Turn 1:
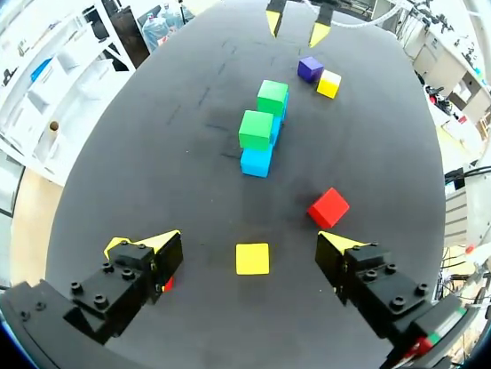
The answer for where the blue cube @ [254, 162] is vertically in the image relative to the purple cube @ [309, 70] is down.
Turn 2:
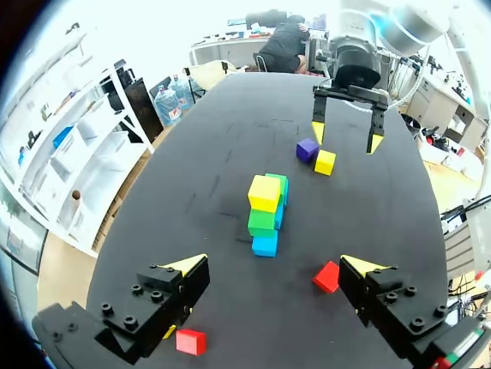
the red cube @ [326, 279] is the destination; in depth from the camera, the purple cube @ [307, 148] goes closer
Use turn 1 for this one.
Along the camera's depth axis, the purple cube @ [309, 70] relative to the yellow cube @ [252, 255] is farther.
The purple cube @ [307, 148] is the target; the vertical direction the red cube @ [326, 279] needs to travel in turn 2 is up.
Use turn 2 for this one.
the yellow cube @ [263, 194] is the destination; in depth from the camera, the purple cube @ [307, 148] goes closer
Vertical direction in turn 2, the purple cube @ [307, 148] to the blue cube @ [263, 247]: down.
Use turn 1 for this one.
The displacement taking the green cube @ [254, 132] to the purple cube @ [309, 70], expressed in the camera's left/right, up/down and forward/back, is 0.093 m to the right, 0.122 m up and 0.085 m forward.
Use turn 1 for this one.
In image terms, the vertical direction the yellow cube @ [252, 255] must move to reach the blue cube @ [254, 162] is up.
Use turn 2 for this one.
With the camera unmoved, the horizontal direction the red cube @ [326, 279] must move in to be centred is left.
